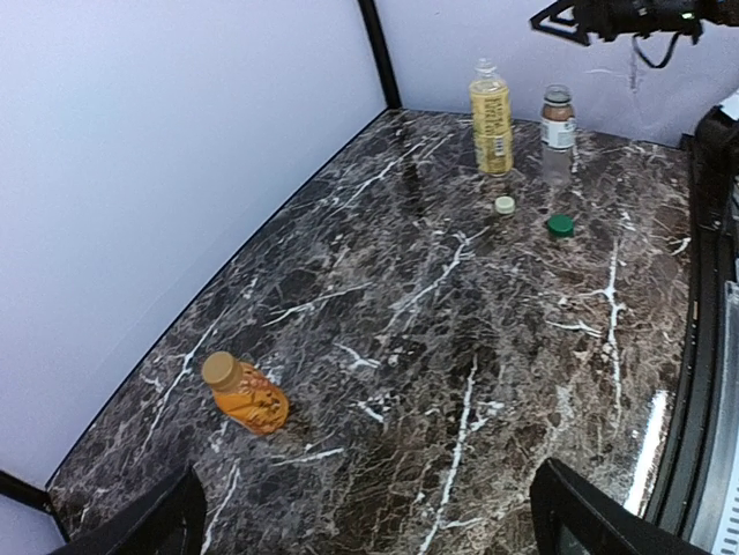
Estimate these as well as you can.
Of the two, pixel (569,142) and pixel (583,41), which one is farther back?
pixel (569,142)

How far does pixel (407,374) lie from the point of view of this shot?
about 451 millimetres

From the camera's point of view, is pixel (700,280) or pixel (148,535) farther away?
pixel (700,280)

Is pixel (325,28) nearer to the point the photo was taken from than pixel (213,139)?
no

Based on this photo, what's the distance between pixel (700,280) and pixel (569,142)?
about 279 millimetres

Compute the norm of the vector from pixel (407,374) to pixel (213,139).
about 499 millimetres

